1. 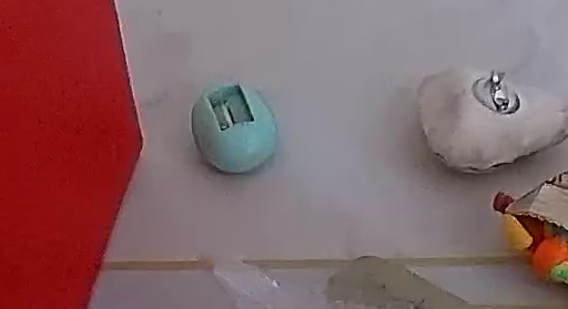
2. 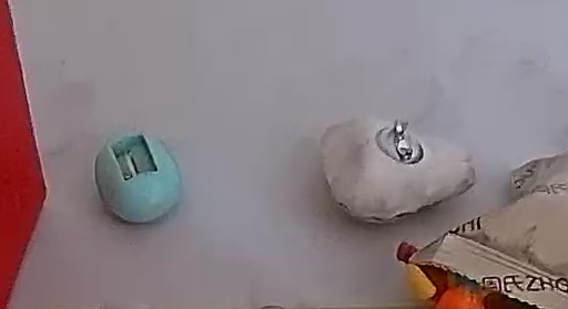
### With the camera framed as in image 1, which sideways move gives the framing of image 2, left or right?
Right.

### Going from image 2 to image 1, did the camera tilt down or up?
Down.

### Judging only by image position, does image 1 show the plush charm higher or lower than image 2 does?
Higher.

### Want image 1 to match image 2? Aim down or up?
Up.

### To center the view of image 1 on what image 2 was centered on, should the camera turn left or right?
Right.

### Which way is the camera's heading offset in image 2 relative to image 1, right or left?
Right.

